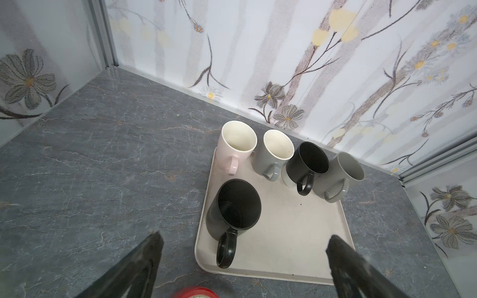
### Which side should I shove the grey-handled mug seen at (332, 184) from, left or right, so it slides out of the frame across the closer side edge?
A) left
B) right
A)

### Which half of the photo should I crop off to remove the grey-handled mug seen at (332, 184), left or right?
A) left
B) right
B)

